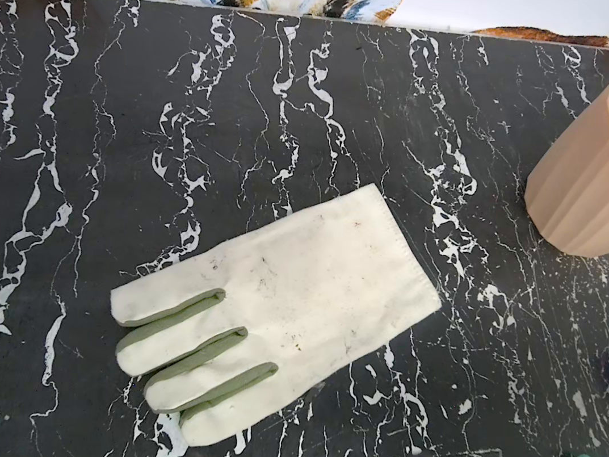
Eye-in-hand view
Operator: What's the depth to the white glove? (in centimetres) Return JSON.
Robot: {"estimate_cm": 31.0}
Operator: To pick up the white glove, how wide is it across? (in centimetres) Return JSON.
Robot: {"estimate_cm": 13.4}
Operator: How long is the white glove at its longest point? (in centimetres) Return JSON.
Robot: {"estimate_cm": 23.2}
